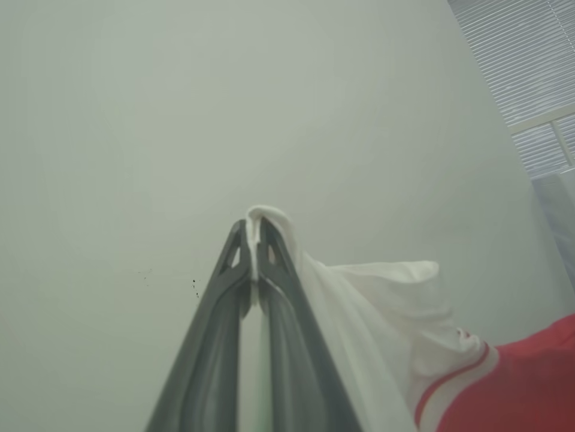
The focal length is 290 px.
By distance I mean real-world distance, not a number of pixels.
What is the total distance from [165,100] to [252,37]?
11.46 inches

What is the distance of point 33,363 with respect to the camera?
17.45 inches

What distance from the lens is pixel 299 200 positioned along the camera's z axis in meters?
0.68

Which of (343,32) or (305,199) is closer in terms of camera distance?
(305,199)

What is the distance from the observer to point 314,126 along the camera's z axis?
0.74 meters

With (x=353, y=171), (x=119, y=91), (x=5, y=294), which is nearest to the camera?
(x=5, y=294)

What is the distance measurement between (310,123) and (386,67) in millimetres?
296

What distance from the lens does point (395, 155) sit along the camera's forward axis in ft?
2.60

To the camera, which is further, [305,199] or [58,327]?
[305,199]

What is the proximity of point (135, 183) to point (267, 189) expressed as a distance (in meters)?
0.27

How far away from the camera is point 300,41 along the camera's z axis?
2.535 feet

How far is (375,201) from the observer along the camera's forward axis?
29.34 inches

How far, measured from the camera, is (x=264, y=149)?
67.9 centimetres

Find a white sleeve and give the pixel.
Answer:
(363, 311)

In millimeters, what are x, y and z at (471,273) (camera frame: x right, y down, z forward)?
(468, 146, 776)

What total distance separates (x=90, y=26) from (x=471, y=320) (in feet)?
3.69

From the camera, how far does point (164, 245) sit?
55.9 cm

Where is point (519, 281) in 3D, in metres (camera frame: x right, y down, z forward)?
(0.621, 0.175, 0.816)
